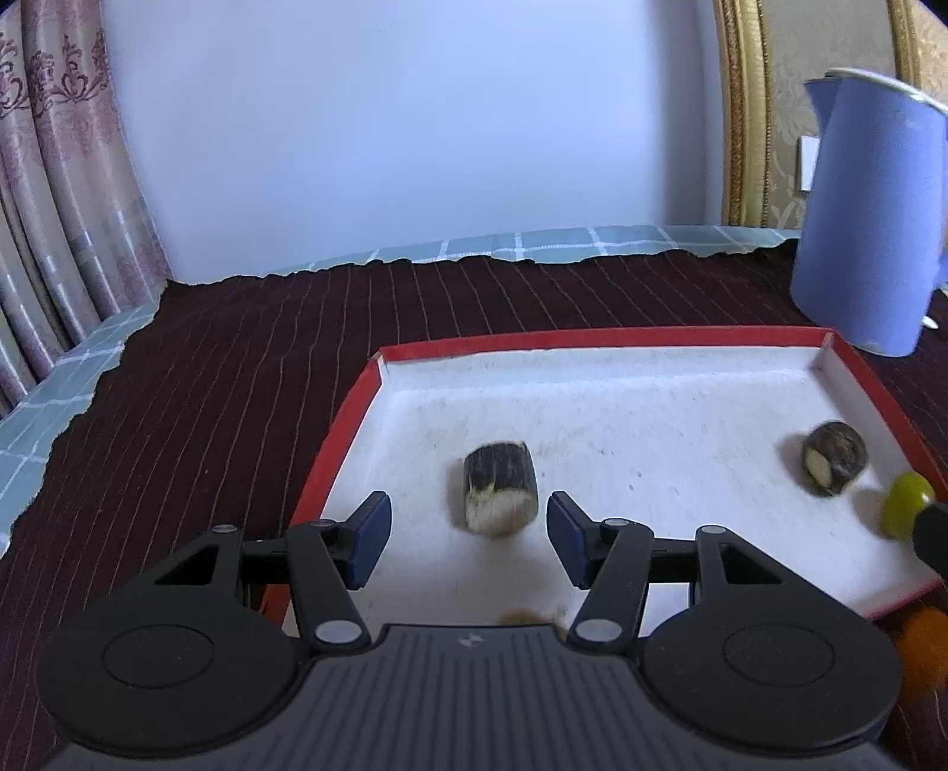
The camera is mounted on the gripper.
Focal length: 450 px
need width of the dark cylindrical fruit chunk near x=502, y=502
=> It measures about 3.1cm.
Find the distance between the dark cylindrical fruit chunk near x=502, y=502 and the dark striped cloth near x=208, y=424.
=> I'd say 24.2cm.
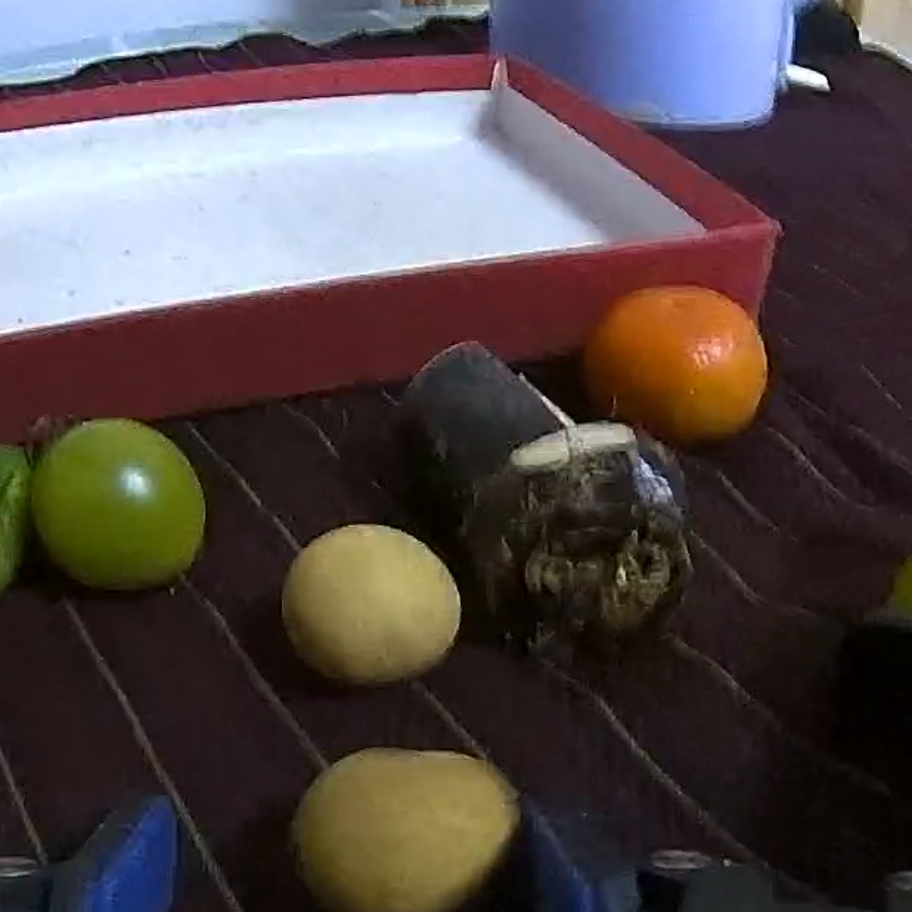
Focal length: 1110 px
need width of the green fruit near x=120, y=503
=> It measures about 3.3cm.
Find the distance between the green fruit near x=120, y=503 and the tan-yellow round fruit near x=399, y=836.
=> I'd say 9.0cm.
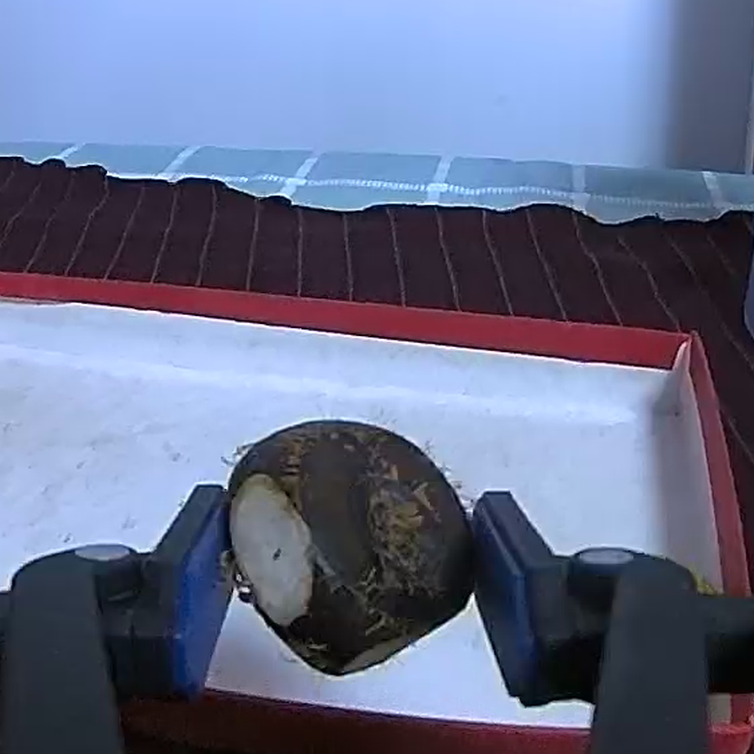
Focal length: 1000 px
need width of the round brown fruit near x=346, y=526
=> It measures about 2.9cm.
